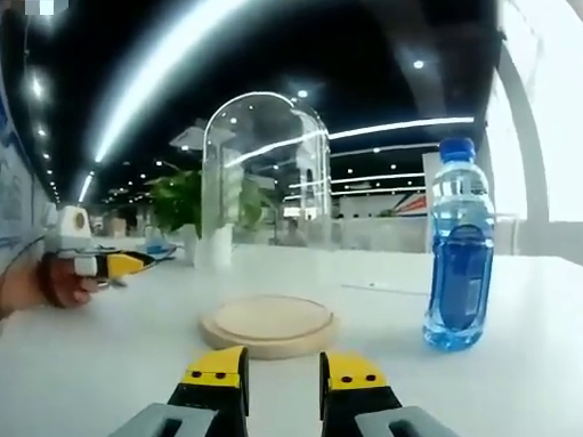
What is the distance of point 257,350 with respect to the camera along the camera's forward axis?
19.9 centimetres

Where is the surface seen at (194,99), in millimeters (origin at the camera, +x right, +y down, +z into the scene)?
(-1403, -1772, 3048)

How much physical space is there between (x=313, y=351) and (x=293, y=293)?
0.219 metres

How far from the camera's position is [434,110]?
3124 millimetres

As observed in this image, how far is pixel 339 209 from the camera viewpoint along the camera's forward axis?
5.495 m

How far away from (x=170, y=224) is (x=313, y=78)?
2.906m

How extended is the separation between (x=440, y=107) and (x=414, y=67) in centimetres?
108.0

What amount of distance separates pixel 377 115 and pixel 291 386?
408.8 cm

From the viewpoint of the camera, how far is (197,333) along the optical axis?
0.242 meters

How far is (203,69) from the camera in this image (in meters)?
2.460

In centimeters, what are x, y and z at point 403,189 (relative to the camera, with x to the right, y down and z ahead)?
(252.7, -67.3, 504.1)

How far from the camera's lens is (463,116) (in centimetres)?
305.9

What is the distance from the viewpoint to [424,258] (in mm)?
797

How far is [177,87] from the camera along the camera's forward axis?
2707mm

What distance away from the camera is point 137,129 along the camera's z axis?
347.2 centimetres

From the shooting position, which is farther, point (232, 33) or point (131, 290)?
point (232, 33)

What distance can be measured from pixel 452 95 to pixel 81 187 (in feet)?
25.132

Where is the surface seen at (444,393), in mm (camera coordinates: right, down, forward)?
(113, 124, 114)

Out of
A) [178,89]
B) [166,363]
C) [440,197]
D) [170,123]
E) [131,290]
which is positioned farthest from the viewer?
[170,123]

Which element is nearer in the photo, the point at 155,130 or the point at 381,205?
the point at 155,130

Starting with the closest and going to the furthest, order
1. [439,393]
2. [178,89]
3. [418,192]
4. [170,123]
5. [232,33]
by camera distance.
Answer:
[439,393] → [232,33] → [178,89] → [170,123] → [418,192]

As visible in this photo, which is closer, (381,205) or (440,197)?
(440,197)

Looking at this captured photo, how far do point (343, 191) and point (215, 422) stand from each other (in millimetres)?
5558
